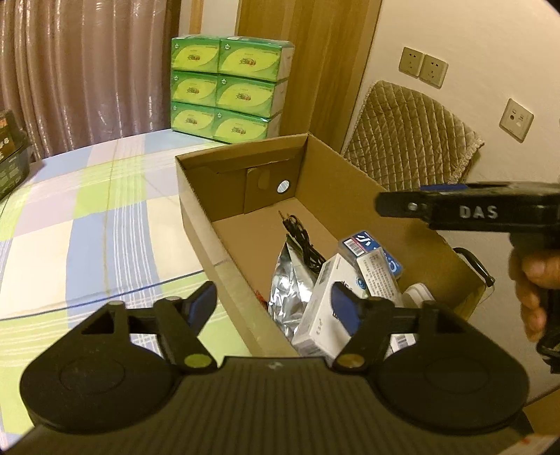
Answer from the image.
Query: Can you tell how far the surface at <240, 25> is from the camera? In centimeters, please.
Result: 51.6
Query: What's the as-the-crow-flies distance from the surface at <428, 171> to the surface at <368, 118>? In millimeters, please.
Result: 276
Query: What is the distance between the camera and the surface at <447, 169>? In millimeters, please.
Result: 589
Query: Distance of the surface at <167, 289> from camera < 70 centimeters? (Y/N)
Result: Y.
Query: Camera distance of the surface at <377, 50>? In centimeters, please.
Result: 72.4
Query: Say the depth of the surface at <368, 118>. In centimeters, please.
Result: 78.7
